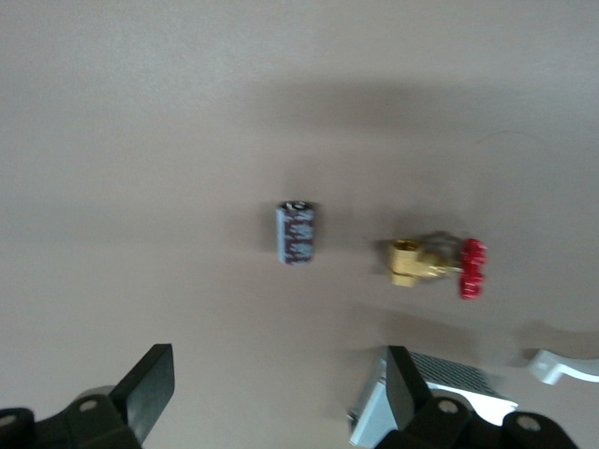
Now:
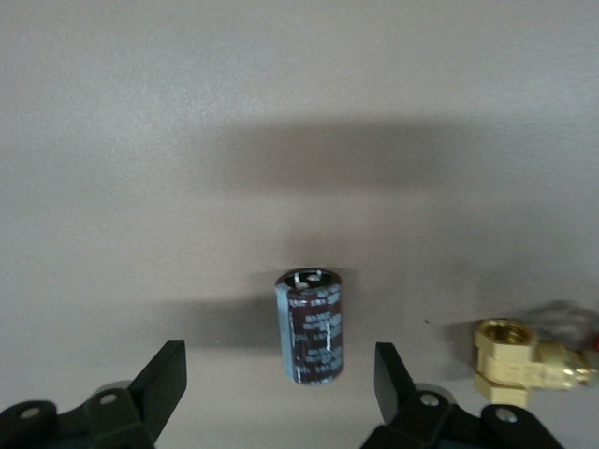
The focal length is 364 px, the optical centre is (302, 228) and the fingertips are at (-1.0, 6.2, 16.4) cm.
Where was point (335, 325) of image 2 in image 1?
[309, 232]
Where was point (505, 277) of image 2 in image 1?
[412, 215]
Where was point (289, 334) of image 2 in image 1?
[282, 235]
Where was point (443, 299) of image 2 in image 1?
[374, 225]
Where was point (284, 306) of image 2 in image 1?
[280, 219]
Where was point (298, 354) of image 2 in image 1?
[285, 246]
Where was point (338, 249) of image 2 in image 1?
[317, 185]
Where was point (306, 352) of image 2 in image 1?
[290, 245]
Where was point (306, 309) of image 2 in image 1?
[292, 221]
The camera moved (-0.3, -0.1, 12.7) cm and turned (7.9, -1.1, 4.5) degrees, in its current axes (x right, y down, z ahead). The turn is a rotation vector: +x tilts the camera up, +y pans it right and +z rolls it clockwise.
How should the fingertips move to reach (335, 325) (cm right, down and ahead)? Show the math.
Same point in image 1: (309, 232)
Lens distortion: small
Corrected for the turn = (309, 232) rotated by (-7.9, 1.1, -4.5) degrees = (318, 282)
Disparity in y = 282 - 325 = -43 px
Pixels from centre = 282 - 228 = 54 px
Depth = (focal length * move down - pixels from centre * move ahead) / disparity = (364 * (-0.1) - 54 * 12.7) / (-43) = (-36.4 - 685.8) / (-43) = -722.2 / (-43) = 16.8 cm
Right of the camera = (x - centre x) * depth / focal length = (335 - 302) * 16.8 / 364 = 1.5 cm
Down from the camera = (y - centre y) * depth / focal length = (325 - 228) * 16.8 / 364 = 4.5 cm
Offset = (right, down, depth) - fingertips = (1.5, 4.5, 16.8) - (-1.0, 6.2, 16.4) = (2.5, -1.7, 0.4) cm
Would closing now pinch that exact spot? maybe
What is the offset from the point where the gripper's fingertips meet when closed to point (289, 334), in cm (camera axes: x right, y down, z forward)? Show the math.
Same point in image 1: (282, 235)
Lens distortion: small
Corrected for the turn = (282, 235) rotated by (-7.9, 1.1, -4.5) degrees = (291, 287)
Disparity in y = 287 - 334 = -47 px
Pixels from centre = 287 - 228 = 59 px
Depth = (focal length * move down - pixels from centre * move ahead) / disparity = (364 * (-0.1) - 59 * 12.7) / (-47) = (-36.4 - 749.3) / (-47) = -785.7 / (-47) = 16.7 cm
Right of the camera = (x - centre x) * depth / focal length = (289 - 302) * 16.7 / 364 = -0.6 cm
Down from the camera = (y - centre y) * depth / focal length = (334 - 228) * 16.7 / 364 = 4.9 cm
Offset = (right, down, depth) - fingertips = (-0.6, 4.9, 16.7) - (-1.0, 6.2, 16.4) = (0.4, -1.3, 0.3) cm
Would closing now pinch that exact spot? maybe
